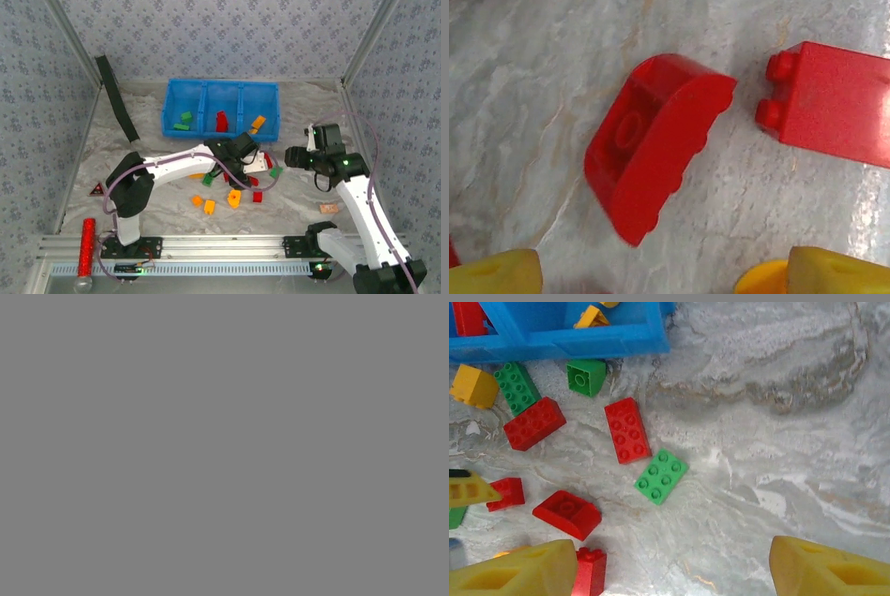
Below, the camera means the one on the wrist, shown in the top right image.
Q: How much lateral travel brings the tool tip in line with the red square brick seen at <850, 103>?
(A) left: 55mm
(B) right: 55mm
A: B
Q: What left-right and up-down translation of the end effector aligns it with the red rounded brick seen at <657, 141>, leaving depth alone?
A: left: 2mm; up: 10mm
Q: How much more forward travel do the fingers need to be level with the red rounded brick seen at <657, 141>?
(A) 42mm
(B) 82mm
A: A
